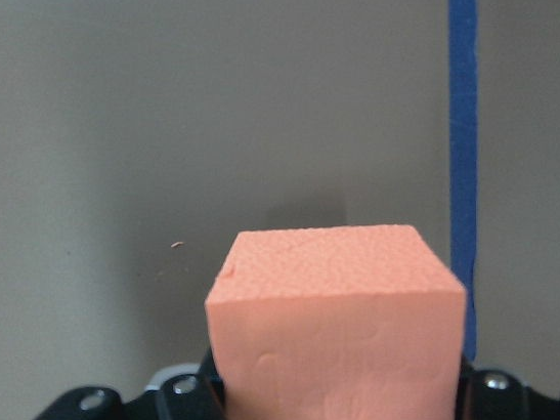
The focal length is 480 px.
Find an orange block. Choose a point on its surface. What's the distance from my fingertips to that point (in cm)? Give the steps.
Where the fingertips would meet: pixel (328, 340), depth: about 15.9 cm
Orange block: pixel (337, 322), depth: about 11.6 cm
Ahead = object depth - fingertip depth = 11.6 - 15.9 = -4.3 cm
Right of the fingertips: about -0.1 cm
Down from the fingertips: about -1.5 cm
Distance = sqrt(ahead^2 + right^2 + down^2) = sqrt((-4.3)^2 + (-0.1)^2 + (-1.5)^2) = 4.6 cm
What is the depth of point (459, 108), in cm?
17.3
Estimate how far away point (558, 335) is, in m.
0.189
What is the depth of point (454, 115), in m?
0.174
